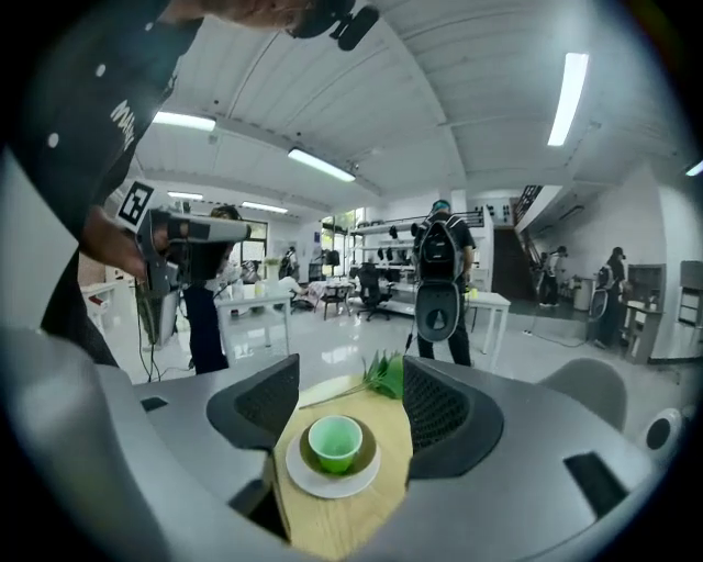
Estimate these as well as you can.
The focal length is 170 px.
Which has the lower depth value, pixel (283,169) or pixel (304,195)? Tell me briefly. pixel (283,169)
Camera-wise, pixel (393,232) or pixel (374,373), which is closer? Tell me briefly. pixel (374,373)
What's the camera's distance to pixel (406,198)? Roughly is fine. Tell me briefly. About 3.5m from the camera.
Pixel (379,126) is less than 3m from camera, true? yes
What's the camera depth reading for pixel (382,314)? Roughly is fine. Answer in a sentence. I'd estimate 3.4m.
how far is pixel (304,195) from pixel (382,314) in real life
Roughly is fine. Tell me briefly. Looks like 3.6m.
